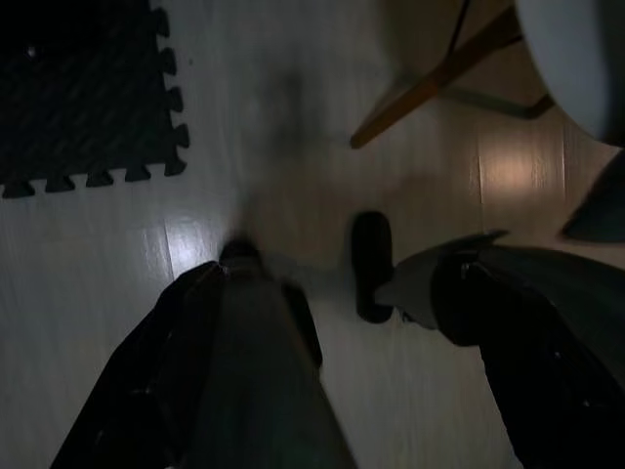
Depth reading at the surface at 167,167? Roughly is fine. Don't use digits.
five hundred ninety-five millimetres

Compared with the surface at 435,155, is the surface at 22,87 farther from the camera?
no

Checking: how far is the surface at 329,277 from my camera right now? Roughly is fine. Don't use digits.
six hundred sixty millimetres

Is the gap between the camera and the surface at 145,207 smaller than 1200 millimetres?
yes

